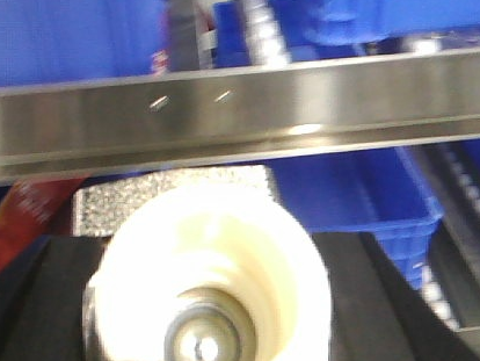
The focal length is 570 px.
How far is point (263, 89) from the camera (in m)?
0.493
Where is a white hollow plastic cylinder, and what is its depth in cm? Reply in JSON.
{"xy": [223, 237], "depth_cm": 10.5}
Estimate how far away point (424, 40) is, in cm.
55.8
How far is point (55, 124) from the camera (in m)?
0.489
